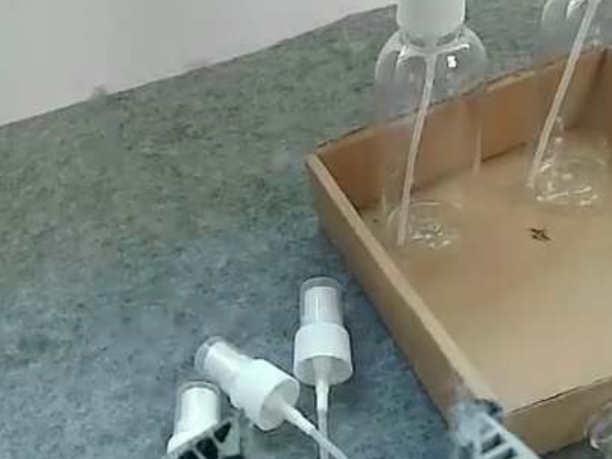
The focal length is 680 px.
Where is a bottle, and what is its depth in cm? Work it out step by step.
Position in the image: (432, 64)
Edges: (375, 108), (479, 108)
Size in pixels = 479 - 375 = 104 px
Actual size ≈ 3.8 cm
Depth = focal length × actual size / size in pixels = 680 × 3.8 / 104 = 24.8 cm
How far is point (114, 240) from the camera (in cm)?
35.3
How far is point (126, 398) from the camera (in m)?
0.29
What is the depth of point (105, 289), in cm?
33.2
